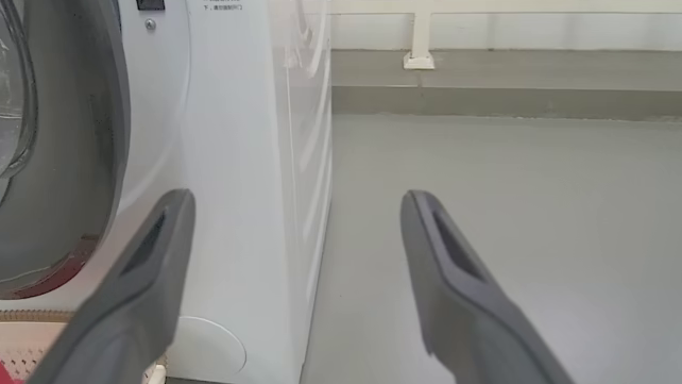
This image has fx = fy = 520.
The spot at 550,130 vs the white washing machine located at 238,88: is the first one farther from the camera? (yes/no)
yes
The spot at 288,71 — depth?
around 45 cm
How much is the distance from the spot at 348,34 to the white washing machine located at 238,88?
around 106 cm
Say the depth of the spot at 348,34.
around 141 cm
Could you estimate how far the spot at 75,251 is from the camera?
around 40 cm
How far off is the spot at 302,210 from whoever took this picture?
around 56 cm
